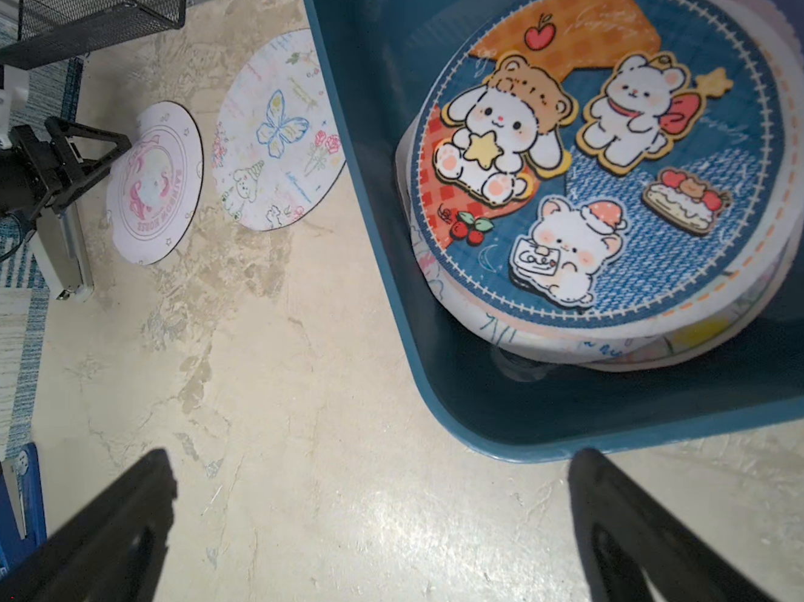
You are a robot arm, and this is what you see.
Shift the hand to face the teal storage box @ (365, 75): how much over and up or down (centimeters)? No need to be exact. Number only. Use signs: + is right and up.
(-1, 6)
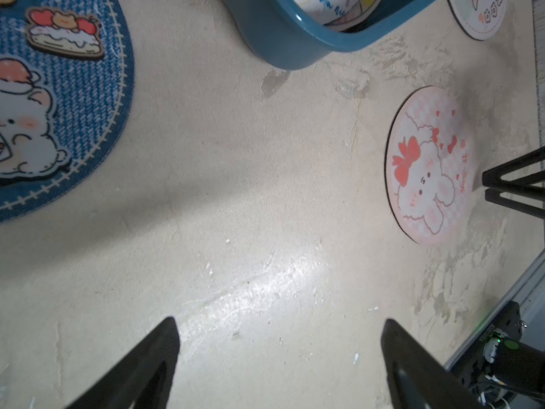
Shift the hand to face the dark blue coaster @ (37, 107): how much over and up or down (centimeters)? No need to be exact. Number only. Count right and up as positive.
(-13, 7)
